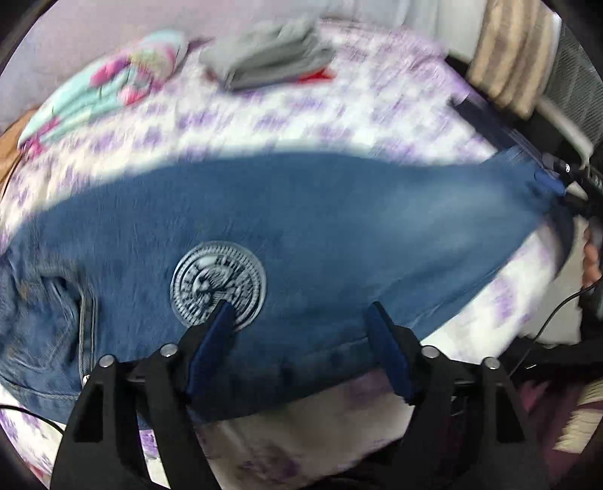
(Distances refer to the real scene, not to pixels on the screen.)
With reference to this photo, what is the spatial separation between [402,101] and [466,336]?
16.54 inches

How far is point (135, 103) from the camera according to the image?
0.28 metres

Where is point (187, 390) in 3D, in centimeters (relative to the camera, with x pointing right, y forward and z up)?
(-3.5, 5.6, -4.5)

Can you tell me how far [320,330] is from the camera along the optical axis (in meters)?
0.12

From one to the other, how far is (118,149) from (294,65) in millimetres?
320

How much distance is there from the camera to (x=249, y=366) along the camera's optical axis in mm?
104

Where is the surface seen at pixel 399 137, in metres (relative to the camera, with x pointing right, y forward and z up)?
(0.130, 0.257, 0.144)

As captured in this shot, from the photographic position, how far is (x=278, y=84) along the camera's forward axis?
332 millimetres

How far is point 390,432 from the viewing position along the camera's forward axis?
97 mm

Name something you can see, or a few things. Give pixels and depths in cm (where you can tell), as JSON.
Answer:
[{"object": "purple-flowered bedspread", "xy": [339, 124], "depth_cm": 26.1}, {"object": "blue jeans", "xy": [339, 234]}, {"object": "striped cloth", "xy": [509, 57]}]

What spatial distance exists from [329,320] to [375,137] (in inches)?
9.11

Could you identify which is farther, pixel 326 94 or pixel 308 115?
pixel 326 94

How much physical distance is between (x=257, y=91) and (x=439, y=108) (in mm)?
390

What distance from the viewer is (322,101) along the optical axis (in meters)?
0.30

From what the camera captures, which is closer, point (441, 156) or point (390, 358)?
point (390, 358)

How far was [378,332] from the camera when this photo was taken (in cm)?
9.6

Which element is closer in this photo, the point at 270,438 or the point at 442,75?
the point at 270,438

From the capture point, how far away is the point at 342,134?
248 mm
